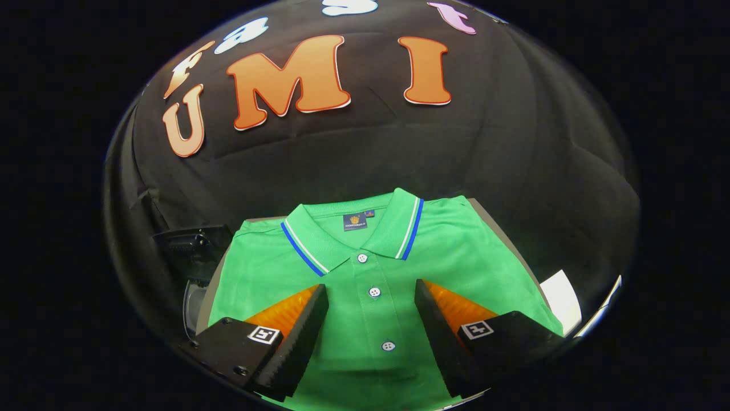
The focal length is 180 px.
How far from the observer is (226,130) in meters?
0.414

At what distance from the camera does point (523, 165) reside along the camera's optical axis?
0.647 metres

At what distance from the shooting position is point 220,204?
23.52 inches

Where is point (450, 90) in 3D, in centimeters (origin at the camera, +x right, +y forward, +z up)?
(26.7, 44.0, 45.4)

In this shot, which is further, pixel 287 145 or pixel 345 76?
pixel 287 145

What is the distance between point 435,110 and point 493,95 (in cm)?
28.9

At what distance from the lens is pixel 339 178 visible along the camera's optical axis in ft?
2.029

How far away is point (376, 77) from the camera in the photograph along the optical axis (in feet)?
1.330

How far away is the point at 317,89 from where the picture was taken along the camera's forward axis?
1.337ft

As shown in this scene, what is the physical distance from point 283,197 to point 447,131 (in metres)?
0.654

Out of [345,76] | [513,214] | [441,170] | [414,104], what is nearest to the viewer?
[345,76]

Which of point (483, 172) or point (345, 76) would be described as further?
point (483, 172)

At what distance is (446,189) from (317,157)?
0.517m

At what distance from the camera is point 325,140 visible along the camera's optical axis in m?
0.525

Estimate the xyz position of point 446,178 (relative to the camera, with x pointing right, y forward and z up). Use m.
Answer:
(0.303, 0.675, 0.139)

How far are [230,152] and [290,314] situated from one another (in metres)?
0.661

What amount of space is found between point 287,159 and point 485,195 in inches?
33.27

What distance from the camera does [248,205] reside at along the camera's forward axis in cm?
62.5

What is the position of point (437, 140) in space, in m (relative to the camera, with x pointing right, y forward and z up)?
(0.235, 0.569, 0.276)

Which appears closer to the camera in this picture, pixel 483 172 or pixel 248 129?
pixel 248 129

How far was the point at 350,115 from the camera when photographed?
0.483 m

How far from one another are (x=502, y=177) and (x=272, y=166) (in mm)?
963

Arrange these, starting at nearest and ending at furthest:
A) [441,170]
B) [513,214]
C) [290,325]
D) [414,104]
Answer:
[290,325]
[414,104]
[441,170]
[513,214]
